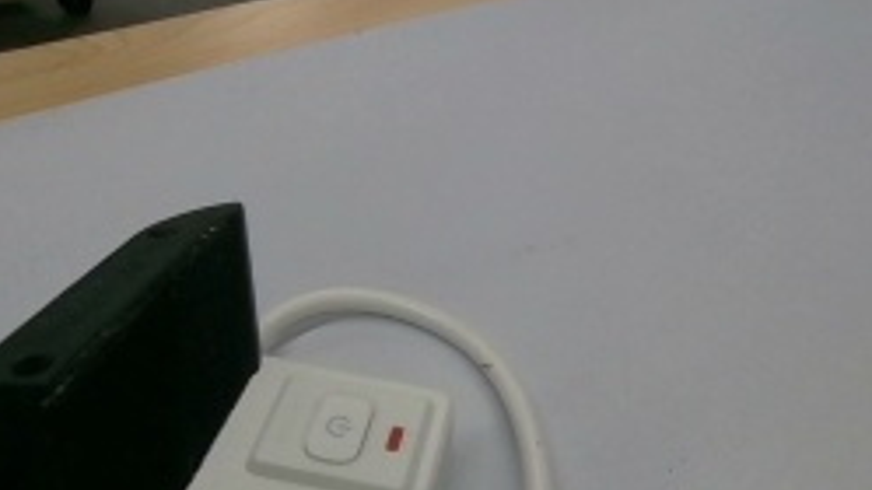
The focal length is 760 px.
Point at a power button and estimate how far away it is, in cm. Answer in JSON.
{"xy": [344, 411], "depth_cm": 18.7}
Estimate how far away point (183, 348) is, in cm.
8.0
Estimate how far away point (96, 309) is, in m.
0.071
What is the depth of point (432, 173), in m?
0.308
